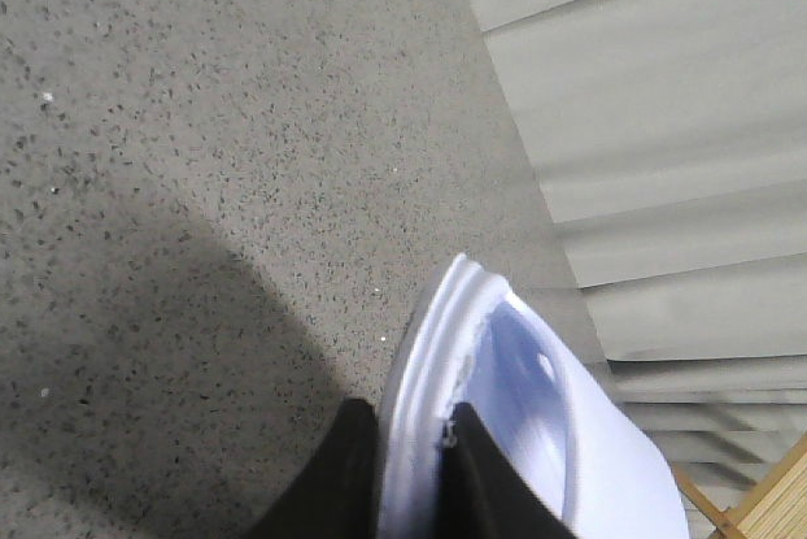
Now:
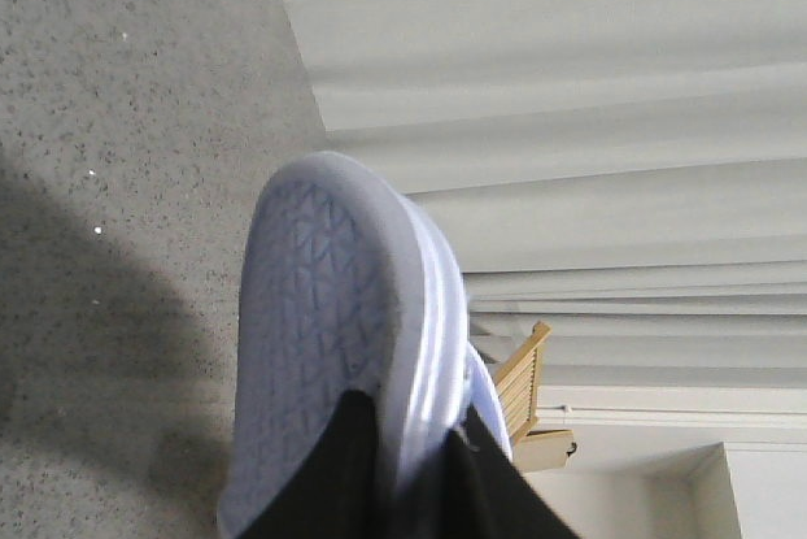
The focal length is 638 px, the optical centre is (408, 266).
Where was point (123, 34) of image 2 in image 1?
[394, 169]
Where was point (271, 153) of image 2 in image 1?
[509, 252]
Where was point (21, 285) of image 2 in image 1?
[333, 391]
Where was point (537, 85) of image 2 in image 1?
[788, 151]
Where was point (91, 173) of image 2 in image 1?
[376, 290]
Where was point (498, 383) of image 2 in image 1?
[772, 484]
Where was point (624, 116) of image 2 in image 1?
out of view
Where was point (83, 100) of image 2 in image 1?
[369, 229]
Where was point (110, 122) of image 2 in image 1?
[388, 244]
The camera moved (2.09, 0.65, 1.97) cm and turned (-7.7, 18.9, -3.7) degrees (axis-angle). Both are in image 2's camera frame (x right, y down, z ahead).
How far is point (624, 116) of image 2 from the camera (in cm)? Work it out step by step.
Match in image 1: out of view, so can't triangulate
Estimated depth ≈ 69.2 cm
